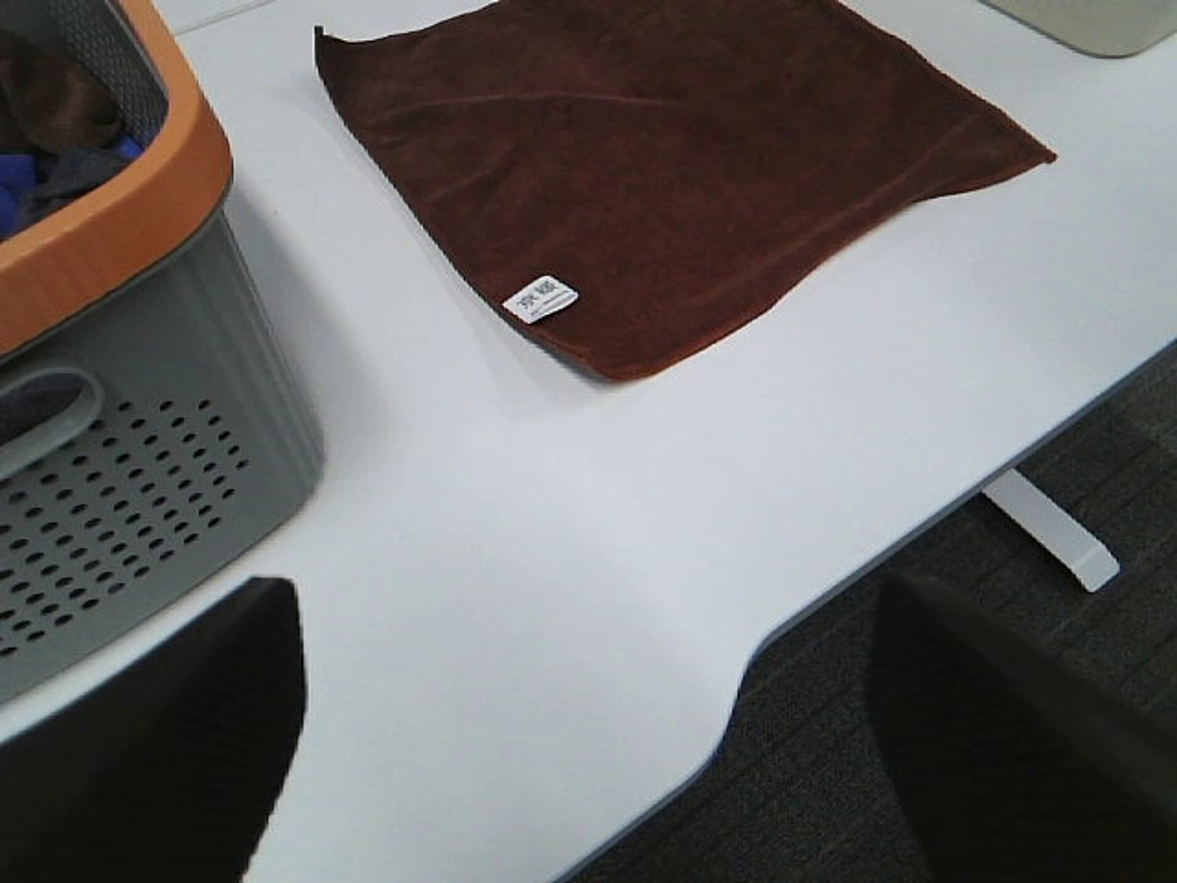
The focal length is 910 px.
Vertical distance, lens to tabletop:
0.35 m
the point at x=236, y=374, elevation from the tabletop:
0.10 m
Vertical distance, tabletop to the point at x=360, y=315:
0.00 m
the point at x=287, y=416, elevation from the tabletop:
0.06 m
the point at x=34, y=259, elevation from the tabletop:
0.19 m
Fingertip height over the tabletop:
0.24 m
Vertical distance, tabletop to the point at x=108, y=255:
0.18 m
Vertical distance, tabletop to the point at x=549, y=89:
0.00 m
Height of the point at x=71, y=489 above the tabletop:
0.10 m
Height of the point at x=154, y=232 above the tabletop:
0.18 m
